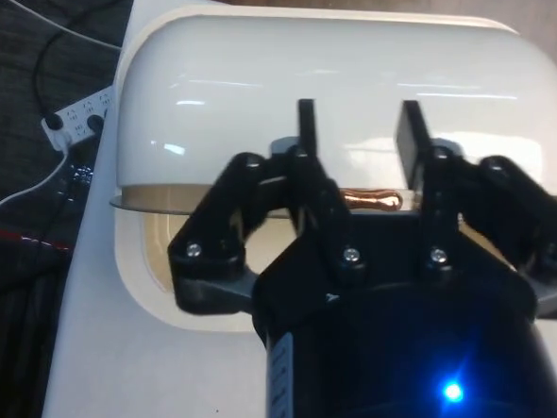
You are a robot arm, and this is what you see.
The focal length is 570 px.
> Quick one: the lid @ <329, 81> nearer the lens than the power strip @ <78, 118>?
yep
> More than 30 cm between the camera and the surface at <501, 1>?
yep
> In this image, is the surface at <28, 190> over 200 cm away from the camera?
nope
